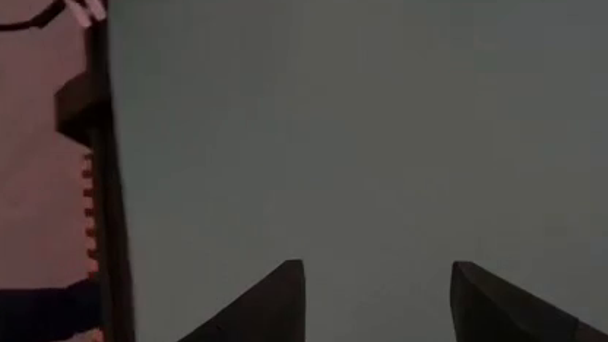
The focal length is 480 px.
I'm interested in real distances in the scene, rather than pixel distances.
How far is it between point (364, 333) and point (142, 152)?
0.149 meters

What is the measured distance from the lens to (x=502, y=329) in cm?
7.6

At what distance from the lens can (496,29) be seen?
206 millimetres

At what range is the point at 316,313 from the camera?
193 millimetres

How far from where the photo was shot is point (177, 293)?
0.720ft

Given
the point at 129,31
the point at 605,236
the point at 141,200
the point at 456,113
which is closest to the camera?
the point at 605,236

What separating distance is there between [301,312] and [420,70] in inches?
5.86

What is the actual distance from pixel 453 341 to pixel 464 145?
0.258ft

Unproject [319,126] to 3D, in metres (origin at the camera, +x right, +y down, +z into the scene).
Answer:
(0.008, -0.020, 0.222)

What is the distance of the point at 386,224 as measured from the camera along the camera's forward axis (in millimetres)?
195

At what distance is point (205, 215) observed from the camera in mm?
228

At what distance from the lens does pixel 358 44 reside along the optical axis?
9.02 inches

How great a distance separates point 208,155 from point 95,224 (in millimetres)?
72

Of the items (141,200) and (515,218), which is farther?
(141,200)

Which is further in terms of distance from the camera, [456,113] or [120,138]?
[120,138]

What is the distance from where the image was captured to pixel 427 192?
193 mm

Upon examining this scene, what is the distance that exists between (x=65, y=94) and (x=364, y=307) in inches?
8.46

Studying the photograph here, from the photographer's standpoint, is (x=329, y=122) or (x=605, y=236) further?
(x=329, y=122)

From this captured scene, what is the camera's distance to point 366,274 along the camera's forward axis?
0.191m

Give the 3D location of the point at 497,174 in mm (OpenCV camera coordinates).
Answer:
(78, 1, 185)

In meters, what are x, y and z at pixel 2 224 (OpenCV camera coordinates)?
(-0.927, 0.167, 1.514)

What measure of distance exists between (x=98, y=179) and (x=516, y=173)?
20.7 centimetres

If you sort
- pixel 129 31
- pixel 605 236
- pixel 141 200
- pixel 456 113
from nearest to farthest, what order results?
pixel 605 236 < pixel 456 113 < pixel 141 200 < pixel 129 31
